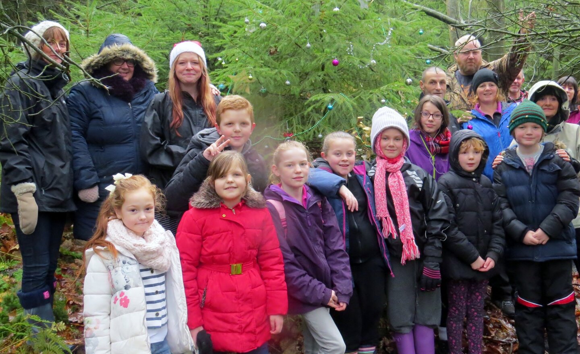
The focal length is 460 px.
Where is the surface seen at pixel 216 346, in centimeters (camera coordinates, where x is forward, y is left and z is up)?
(332, 53, -124)

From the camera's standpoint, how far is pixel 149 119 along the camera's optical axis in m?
4.04

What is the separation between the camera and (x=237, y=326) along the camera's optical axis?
331cm

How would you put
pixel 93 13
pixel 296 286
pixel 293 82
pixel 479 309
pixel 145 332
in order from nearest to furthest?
1. pixel 145 332
2. pixel 296 286
3. pixel 479 309
4. pixel 293 82
5. pixel 93 13

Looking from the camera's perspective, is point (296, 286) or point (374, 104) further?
point (374, 104)

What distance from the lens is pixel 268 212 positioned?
3590 mm

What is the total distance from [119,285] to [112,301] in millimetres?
108

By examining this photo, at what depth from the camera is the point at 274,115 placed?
5746 mm

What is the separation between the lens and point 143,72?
14.5ft

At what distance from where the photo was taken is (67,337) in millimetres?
4469

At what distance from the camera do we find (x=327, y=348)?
3.66 meters

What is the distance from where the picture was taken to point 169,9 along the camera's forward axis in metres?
7.12

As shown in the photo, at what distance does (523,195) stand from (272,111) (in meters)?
2.97

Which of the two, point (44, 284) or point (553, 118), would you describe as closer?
point (44, 284)

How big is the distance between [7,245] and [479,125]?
6.32 m

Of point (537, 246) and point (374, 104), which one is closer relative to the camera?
point (537, 246)

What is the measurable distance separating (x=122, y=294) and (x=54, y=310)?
2.21 metres

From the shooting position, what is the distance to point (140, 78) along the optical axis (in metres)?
4.38

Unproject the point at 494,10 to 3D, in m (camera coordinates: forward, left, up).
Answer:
(7.36, -3.31, 2.69)

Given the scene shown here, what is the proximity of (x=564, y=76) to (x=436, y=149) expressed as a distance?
3373mm

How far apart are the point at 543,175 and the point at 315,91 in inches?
105

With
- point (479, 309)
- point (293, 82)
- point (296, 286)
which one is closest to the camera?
point (296, 286)

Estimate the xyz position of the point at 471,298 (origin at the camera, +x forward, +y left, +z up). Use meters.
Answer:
(4.34, -1.73, -1.16)
